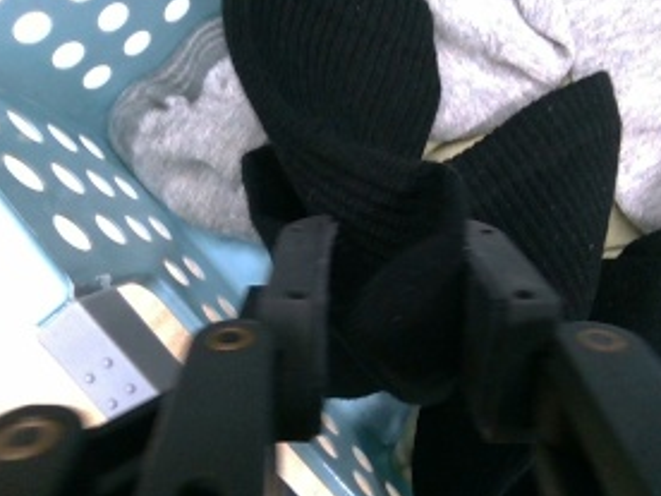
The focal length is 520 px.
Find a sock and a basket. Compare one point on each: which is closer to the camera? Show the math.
Sock: pixel (183, 123), depth ≈ 14.8 cm
Basket: pixel (20, 49), depth ≈ 12.0 cm
Comparison: 12.0 < 14.8
Closer: basket
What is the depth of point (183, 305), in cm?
12.6
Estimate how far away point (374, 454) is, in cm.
16.7
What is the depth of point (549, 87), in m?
0.17
